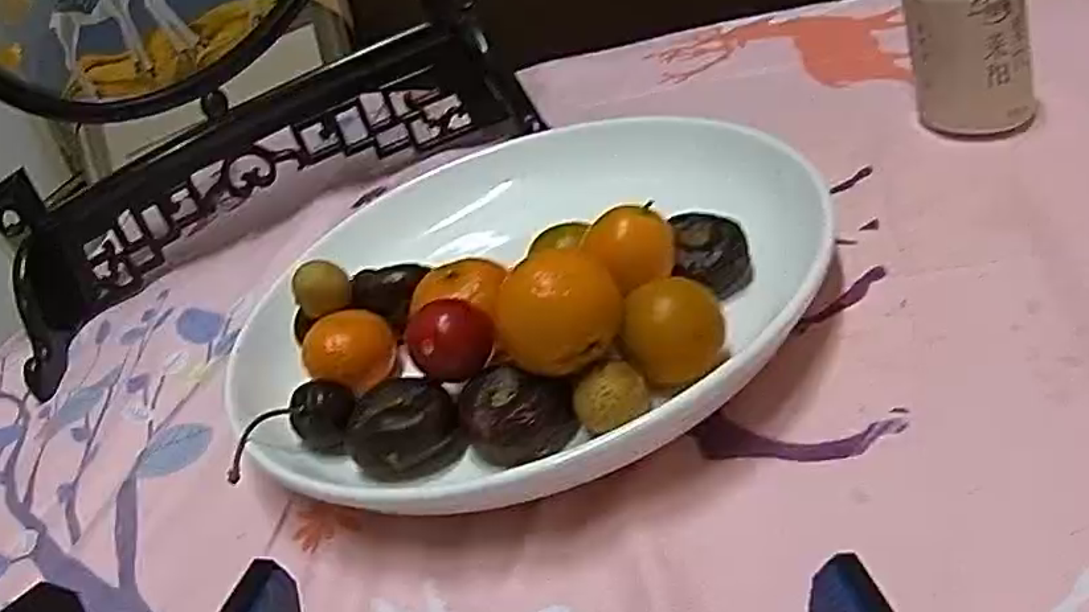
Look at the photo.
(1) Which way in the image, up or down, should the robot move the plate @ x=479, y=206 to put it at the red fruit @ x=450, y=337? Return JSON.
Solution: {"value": "down"}
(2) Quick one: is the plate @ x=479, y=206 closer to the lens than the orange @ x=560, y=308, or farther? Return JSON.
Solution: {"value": "farther"}
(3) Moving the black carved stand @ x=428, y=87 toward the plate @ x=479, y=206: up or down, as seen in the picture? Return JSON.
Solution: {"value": "down"}
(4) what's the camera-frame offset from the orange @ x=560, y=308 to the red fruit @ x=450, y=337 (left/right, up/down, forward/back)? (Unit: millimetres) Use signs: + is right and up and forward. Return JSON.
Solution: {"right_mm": -37, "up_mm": -8, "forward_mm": 27}
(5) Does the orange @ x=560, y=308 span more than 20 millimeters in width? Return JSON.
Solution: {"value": true}
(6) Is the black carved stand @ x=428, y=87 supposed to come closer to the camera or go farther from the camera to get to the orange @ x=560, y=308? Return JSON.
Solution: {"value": "closer"}
